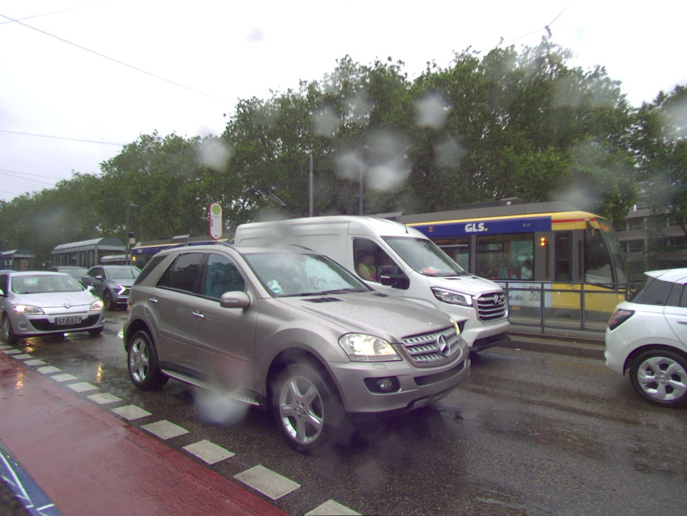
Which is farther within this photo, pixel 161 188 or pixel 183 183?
pixel 183 183

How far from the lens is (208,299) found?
429 centimetres

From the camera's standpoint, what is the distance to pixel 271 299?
3811 millimetres

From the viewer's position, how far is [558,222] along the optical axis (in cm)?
1088

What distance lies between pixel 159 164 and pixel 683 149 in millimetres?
65255

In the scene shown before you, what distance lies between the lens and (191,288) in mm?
4799

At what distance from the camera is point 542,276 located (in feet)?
36.6

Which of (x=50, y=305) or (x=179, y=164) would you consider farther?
(x=179, y=164)

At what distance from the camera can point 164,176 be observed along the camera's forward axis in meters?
54.2

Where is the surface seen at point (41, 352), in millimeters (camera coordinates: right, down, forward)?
(-5859, 1786, 8423)

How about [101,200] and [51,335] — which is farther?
[101,200]

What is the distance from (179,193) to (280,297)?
51.1 metres

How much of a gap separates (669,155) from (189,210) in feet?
181

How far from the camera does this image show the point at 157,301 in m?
5.04

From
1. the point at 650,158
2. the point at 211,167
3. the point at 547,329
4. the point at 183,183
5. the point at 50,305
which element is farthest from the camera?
the point at 183,183

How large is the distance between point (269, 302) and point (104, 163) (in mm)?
83063

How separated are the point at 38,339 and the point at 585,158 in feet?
106

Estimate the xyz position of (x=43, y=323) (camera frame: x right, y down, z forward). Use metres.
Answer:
(-6.01, 1.27, 8.67)

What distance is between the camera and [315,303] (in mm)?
3847

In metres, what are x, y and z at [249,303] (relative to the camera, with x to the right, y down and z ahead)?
(-0.85, 0.40, 3.88)

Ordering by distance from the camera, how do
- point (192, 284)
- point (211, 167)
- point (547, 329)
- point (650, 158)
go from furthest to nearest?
point (650, 158) → point (211, 167) → point (547, 329) → point (192, 284)

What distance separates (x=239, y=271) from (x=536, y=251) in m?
9.21

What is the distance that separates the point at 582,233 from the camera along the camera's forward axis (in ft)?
35.0
